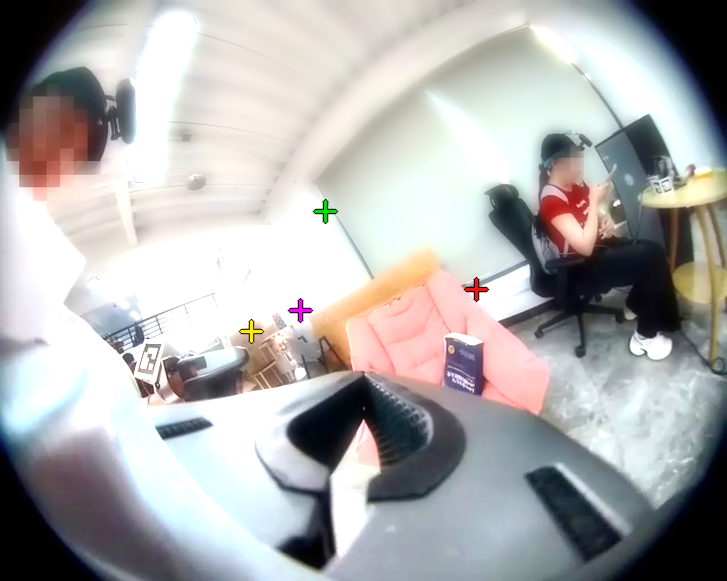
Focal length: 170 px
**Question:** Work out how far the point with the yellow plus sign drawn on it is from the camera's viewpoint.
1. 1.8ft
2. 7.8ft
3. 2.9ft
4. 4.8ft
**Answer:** 2.

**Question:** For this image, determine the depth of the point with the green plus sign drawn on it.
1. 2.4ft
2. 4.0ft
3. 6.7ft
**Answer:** 3.

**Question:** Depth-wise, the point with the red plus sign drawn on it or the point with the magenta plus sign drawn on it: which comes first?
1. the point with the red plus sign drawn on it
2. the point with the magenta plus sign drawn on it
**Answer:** 1.

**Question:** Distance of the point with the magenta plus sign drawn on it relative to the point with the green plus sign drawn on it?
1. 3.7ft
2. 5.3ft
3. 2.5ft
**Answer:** 2.

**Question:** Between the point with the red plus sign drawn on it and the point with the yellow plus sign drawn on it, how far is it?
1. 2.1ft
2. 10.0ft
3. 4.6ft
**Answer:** 2.

